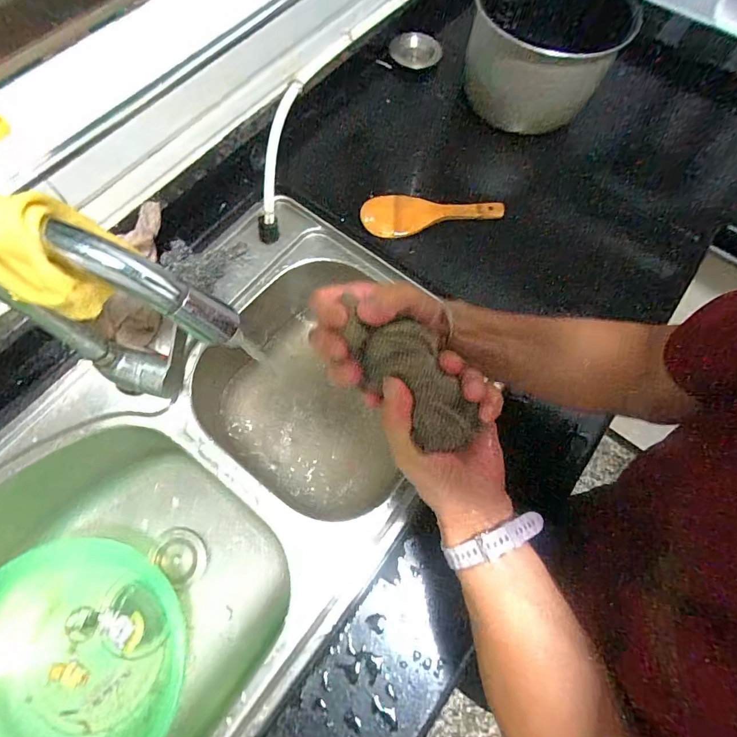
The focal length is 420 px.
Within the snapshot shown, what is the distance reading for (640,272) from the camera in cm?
95.6

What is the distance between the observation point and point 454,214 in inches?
22.96

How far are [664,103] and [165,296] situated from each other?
910 millimetres

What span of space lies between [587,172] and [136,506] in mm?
1023

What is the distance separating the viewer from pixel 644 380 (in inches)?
14.78

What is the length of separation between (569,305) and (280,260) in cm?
78.9

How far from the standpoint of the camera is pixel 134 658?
22.89 inches

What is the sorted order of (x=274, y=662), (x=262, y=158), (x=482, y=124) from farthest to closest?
(x=482, y=124) → (x=262, y=158) → (x=274, y=662)

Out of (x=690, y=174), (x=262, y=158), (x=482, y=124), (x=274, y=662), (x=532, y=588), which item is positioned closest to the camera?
(x=532, y=588)

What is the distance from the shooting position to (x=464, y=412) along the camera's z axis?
0.31 metres

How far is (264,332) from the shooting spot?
67.4 centimetres

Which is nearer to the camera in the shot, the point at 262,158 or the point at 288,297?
the point at 262,158

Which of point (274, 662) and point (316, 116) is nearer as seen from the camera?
point (274, 662)

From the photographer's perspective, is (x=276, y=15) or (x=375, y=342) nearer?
(x=375, y=342)

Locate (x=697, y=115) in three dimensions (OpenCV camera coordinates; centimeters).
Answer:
(58.3, -44.9, 75.9)

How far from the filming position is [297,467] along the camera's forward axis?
611mm

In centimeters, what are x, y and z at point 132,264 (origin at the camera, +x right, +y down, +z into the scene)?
(-13.4, -5.9, 23.6)

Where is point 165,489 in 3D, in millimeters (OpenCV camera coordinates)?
(-319, 189, 652)

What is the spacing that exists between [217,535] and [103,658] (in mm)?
211

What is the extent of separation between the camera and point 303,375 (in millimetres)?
667

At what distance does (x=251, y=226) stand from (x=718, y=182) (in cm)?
87.5

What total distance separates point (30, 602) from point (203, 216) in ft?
1.91

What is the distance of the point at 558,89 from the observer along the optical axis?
0.58 metres
